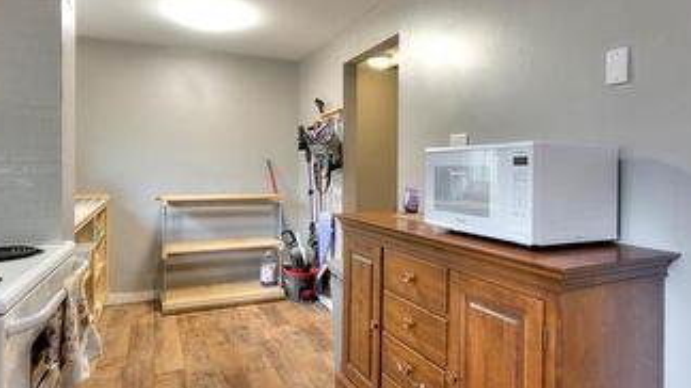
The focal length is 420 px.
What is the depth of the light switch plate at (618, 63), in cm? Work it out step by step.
Endpoints: (617, 47), (617, 85)
Actual size ≈ 12.6 cm
Size in the image = 85 − 47 = 38 px
Distance = focal length × actual size ÷ size in the image = 420 × 12.6 ÷ 38 = 139.3 cm
